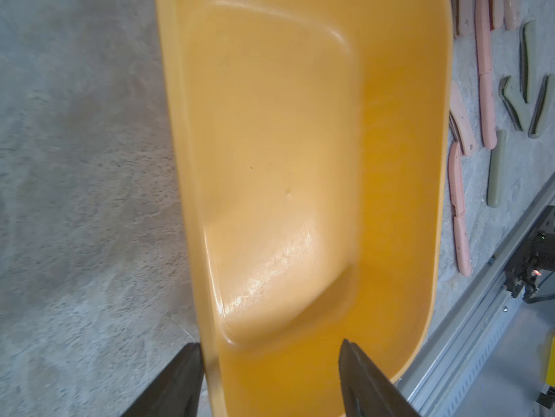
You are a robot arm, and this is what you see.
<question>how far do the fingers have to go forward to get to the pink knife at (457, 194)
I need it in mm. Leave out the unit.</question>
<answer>204</answer>
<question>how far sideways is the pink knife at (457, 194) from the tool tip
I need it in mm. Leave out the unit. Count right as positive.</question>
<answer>225</answer>
